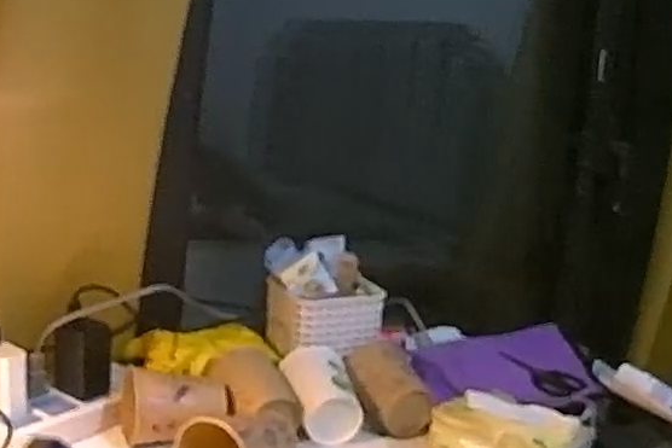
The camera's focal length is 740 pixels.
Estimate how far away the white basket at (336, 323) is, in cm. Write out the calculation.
Real span ≈ 11.8 cm
Edges: (267, 315), (382, 318)
Apparent span = √((382 − 267)² + (318 − 315)²) = 115 px
Distance = focal length × real span ÷ apparent span = 740 × 11.8 ÷ 115 = 75.9 cm
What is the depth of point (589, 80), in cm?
123.8
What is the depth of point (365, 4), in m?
0.94
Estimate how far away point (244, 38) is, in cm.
80.7
